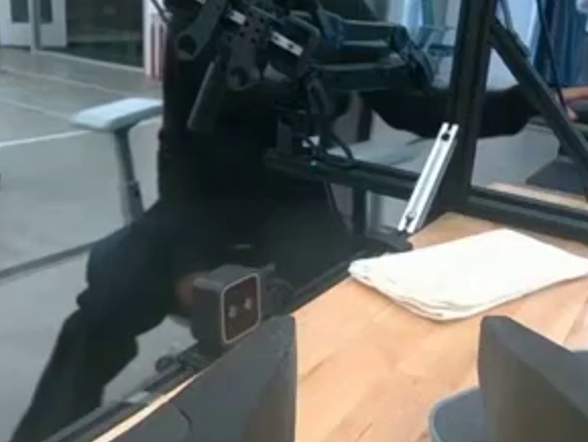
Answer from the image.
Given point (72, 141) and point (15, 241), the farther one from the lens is point (72, 141).
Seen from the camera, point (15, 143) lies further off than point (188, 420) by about 4.06 metres.
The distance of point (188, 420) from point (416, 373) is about 0.41 metres.
